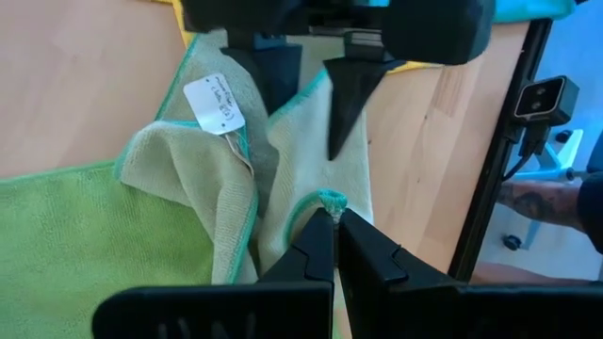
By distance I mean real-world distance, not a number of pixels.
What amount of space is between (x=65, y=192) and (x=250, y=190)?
0.142 meters

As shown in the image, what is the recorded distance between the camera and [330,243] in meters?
0.077

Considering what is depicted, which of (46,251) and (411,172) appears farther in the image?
(411,172)

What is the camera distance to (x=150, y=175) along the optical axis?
235 mm

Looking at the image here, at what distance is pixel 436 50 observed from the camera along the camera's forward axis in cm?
12.8

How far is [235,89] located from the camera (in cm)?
27.0

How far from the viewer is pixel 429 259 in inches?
12.75

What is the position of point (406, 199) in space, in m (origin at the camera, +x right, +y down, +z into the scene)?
(0.107, 0.028, 0.319)

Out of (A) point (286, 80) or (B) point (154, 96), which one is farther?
(B) point (154, 96)

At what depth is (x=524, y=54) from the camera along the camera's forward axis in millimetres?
371

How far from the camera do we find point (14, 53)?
9.06 inches

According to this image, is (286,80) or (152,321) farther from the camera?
(286,80)

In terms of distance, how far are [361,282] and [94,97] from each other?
266 millimetres

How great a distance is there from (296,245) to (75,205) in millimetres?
236

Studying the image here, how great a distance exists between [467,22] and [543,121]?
0.278 m

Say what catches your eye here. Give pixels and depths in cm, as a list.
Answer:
- white care tag [214, 104]: 26.2 cm
- pale olive green towel [203, 184]: 23.6 cm

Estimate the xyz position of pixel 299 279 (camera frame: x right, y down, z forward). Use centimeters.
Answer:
(-0.1, 2.1, 6.0)

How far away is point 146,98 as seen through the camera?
0.833 ft
